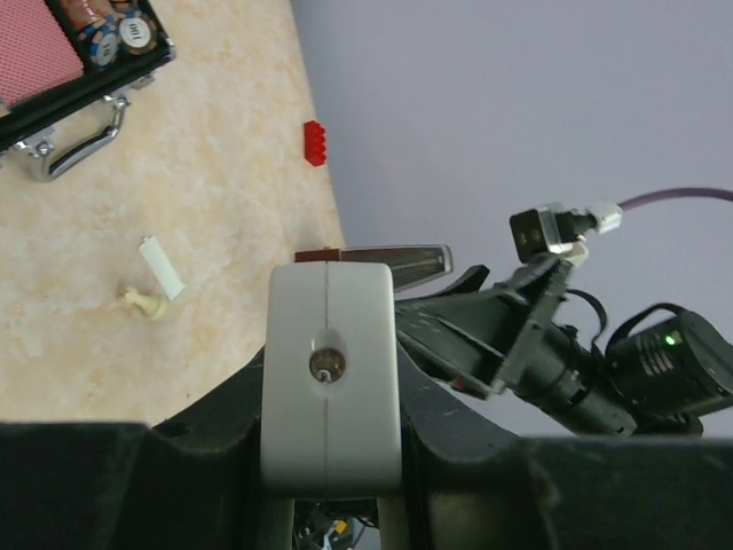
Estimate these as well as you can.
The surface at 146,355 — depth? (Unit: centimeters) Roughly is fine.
Roughly 42 cm from the viewpoint.

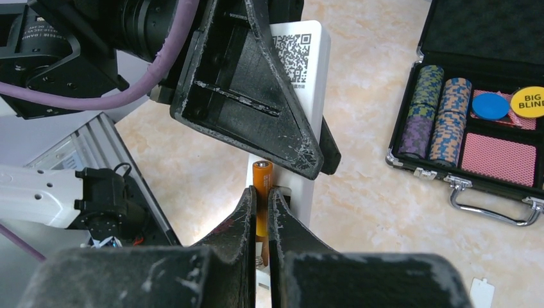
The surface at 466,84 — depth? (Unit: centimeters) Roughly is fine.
Roughly 44 cm from the viewpoint.

